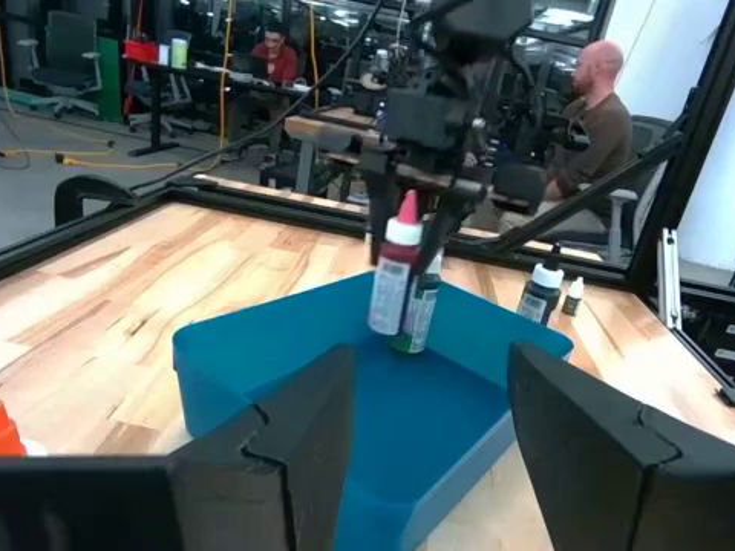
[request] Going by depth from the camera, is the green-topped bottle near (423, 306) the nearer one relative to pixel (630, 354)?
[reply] yes
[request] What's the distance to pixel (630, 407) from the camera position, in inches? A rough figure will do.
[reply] Pixel (630, 407) sits about 3 inches away.
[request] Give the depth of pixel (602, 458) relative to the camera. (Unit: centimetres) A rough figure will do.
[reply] Close to 6 centimetres.
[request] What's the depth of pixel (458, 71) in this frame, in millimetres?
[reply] Looks like 359 millimetres.
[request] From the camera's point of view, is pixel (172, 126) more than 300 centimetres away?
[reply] yes
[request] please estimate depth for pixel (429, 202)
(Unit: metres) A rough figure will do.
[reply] Estimated at 0.39 metres.
